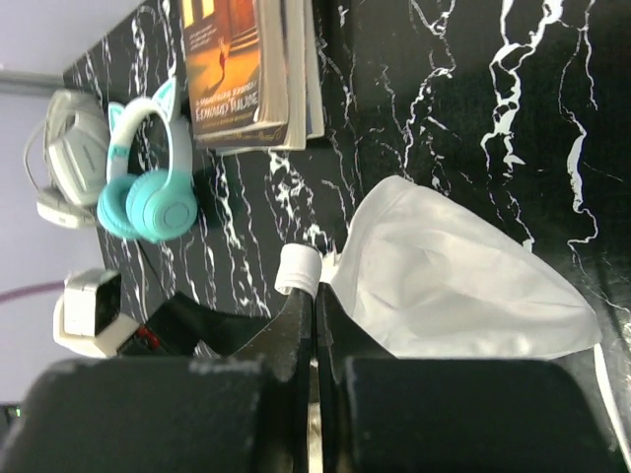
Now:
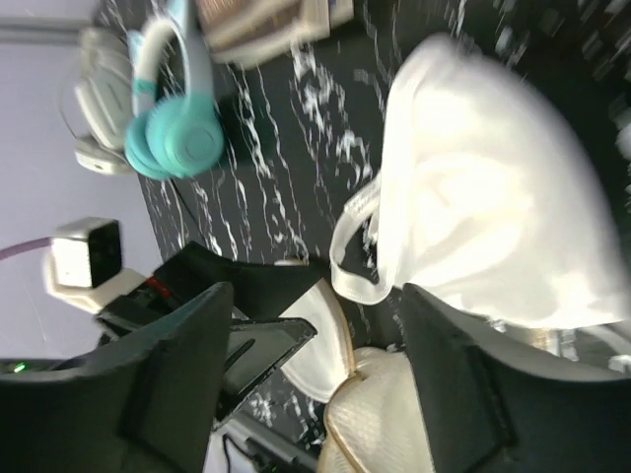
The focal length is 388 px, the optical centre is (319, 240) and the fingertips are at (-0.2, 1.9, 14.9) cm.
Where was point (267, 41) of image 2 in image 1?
[250, 144]
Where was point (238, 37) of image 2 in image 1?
[225, 139]
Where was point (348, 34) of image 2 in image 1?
[318, 146]
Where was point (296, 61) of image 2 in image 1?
[272, 161]
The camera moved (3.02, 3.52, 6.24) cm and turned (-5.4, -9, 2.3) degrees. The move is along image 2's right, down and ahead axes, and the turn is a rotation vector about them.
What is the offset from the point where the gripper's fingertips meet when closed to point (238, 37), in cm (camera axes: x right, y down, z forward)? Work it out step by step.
Same point in image 1: (225, 139)
Lens distortion: small
Corrected for the turn = (225, 139) rotated by (5.4, 9, -2.3) degrees = (281, 105)
Parallax in y = 105 − 37 = 68 px
Pixels from centre = 105 − 240 = -135 px
Depth = (focal length × move down − pixels from centre × move ahead) ÷ parallax = (388 × 3.52 − (-135) × 6.24) ÷ 68 = (1365.76 − (-842.4)) ÷ 68 = 2208.16 ÷ 68 = 32.5 cm
Right of the camera ≈ -6.9 cm
Down from the camera ≈ -17.2 cm
Offset = (right, down, depth) − fingertips = (-6.9, -17.2, 32.5) − (-0.2, 1.9, 14.9) = (-6.7, -19.1, 17.6) cm
Between the fingers? no
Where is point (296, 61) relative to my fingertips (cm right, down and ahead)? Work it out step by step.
Same point in image 1: (272, 161)
Lens distortion: small
Corrected for the turn = (272, 161) rotated by (5.4, 9, -2.3) degrees = (329, 124)
Parallax in y = 124 − 61 = 63 px
Pixels from centre = 124 − 240 = -116 px
Depth = (focal length × move down − pixels from centre × move ahead) ÷ parallax = (388 × 3.52 − (-116) × 6.24) ÷ 63 = (1365.76 − (-723.84)) ÷ 63 = 2089.6 ÷ 63 = 33.2 cm
Right of the camera ≈ -2.0 cm
Down from the camera ≈ -15.5 cm
Offset = (right, down, depth) − fingertips = (-2.0, -15.5, 33.2) − (-0.2, 1.9, 14.9) = (-1.8, -17.4, 18.3) cm
Between the fingers? no
